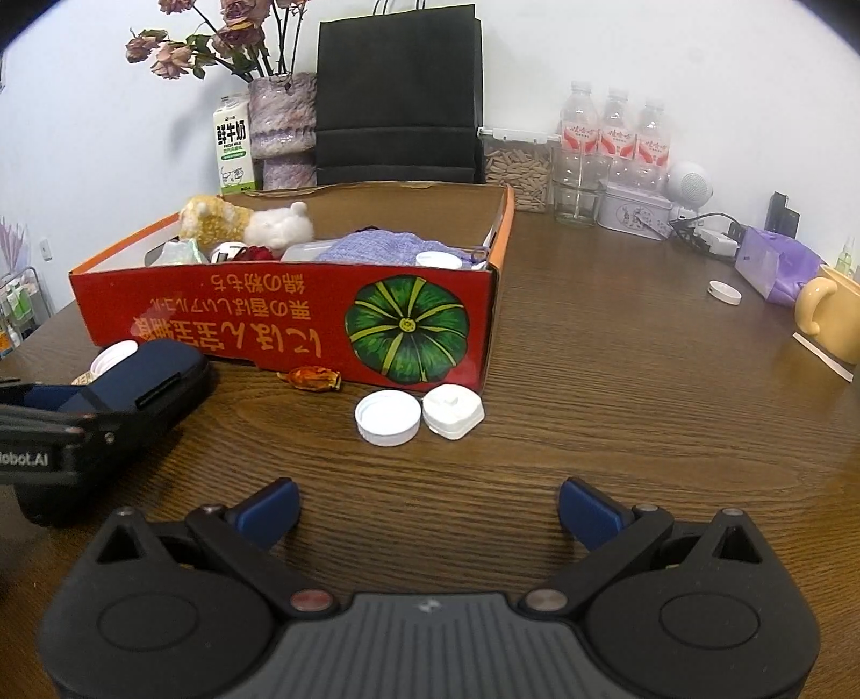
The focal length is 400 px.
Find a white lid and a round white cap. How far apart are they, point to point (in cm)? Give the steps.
White lid: pixel (386, 416), depth ≈ 18.6 cm
Round white cap: pixel (718, 290), depth ≈ 33.6 cm
Offset in the image plane ≈ 34.6 cm
Depth offset = 33.6 - 18.6 = 15.0 cm
Distance = √(offset in the image plane² + depth offset²) = √(34.6² + 15.0²) = 37.7 cm
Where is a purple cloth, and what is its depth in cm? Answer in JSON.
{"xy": [374, 246], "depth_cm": 26.0}
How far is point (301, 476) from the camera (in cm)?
16.9
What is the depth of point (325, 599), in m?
0.056
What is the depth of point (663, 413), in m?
0.201
